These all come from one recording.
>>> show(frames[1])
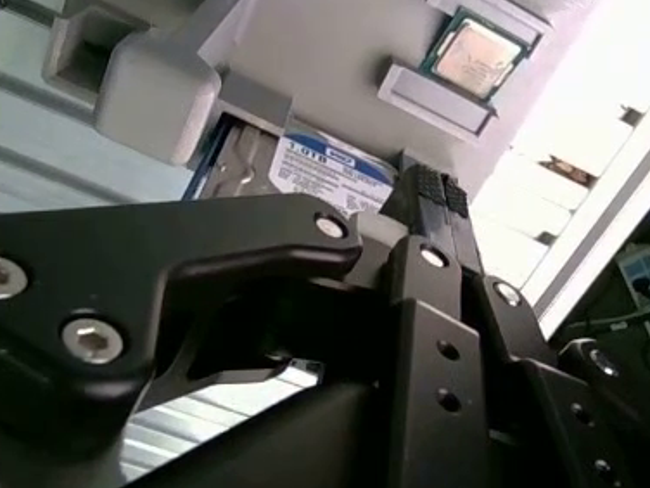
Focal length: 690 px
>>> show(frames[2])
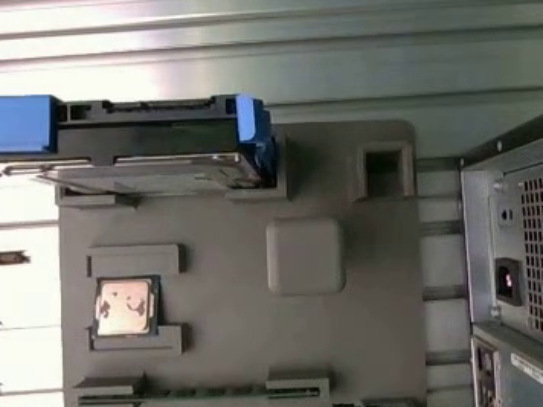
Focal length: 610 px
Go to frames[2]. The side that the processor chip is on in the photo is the left.
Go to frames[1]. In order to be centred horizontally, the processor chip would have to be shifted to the left.
